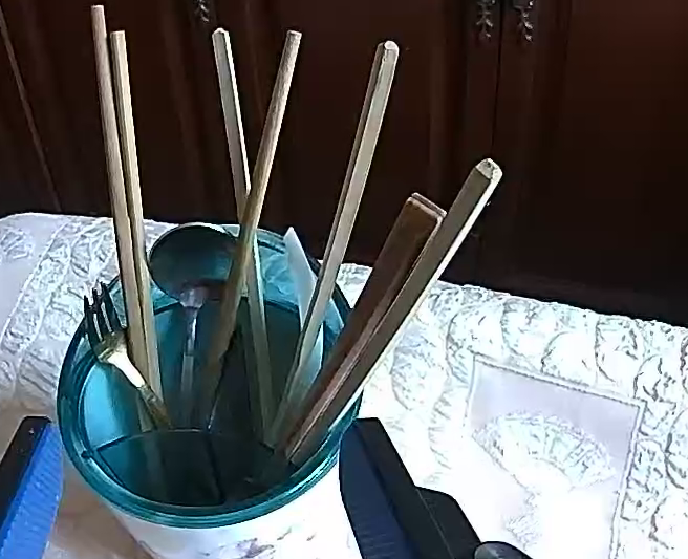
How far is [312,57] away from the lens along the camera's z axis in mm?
869

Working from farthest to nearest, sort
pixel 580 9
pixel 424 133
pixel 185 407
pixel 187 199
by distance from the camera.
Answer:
1. pixel 187 199
2. pixel 424 133
3. pixel 580 9
4. pixel 185 407

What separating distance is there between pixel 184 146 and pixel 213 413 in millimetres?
815

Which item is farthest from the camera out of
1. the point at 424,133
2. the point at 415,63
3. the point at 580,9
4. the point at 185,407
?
the point at 424,133

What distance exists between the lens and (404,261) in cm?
17.0

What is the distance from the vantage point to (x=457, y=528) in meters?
0.09

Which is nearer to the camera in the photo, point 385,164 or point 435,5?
point 435,5

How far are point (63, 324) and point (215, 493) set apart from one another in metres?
0.19

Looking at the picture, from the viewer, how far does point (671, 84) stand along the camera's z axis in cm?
76.2

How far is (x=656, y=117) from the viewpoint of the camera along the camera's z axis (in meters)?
0.80

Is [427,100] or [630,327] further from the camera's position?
[427,100]

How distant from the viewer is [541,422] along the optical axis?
0.34 meters

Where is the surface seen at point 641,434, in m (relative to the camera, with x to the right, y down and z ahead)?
(0.167, 0.082, 0.323)

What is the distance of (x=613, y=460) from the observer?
32.3 cm

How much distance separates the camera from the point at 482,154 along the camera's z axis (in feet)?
2.99

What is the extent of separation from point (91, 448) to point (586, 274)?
91.4cm

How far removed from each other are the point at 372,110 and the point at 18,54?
0.99m

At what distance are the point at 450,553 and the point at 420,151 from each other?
34.70 inches

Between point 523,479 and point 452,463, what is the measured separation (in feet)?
0.13

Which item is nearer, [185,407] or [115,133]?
[115,133]

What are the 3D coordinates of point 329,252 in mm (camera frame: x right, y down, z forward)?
(-5, -10, 230)

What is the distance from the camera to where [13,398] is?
35.0cm

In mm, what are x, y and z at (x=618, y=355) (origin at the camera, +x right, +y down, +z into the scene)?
(155, 41, 337)
